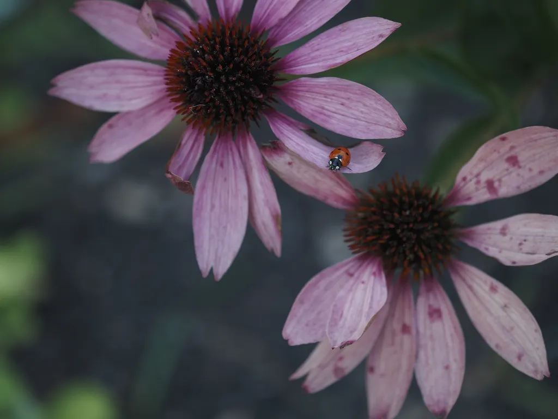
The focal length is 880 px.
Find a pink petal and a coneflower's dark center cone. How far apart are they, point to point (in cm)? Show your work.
Pink petal: at (219, 208), depth ≈ 21.1 cm
Coneflower's dark center cone: at (222, 76), depth ≈ 21.1 cm
Gap across the image ≈ 3.2 cm
Depth gap = 21.1 - 21.1 = 0.0 cm
Straight-line distance = sqrt(gap across the image^2 + depth gap^2) = sqrt(3.2^2 + 0.0^2) = 3.2 cm
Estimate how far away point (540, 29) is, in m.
0.240
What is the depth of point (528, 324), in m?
0.195
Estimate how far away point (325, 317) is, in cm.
20.1
